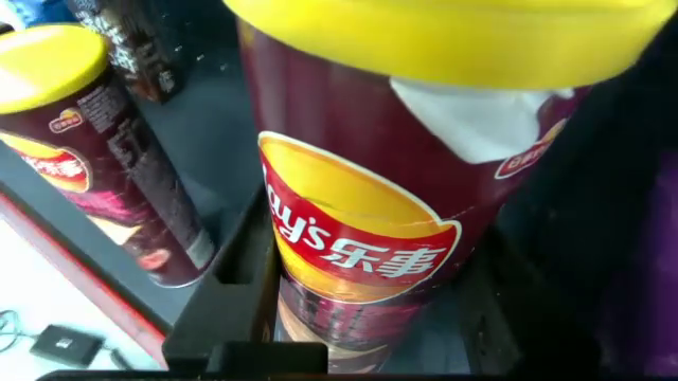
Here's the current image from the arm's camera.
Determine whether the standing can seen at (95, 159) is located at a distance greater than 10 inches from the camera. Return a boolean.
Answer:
False
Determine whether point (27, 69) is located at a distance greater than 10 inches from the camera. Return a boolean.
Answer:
False
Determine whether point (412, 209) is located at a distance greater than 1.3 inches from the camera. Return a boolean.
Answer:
True
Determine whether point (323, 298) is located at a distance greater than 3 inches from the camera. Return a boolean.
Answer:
True
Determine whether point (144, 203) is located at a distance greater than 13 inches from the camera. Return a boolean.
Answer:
False
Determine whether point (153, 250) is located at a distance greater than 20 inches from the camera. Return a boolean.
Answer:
False
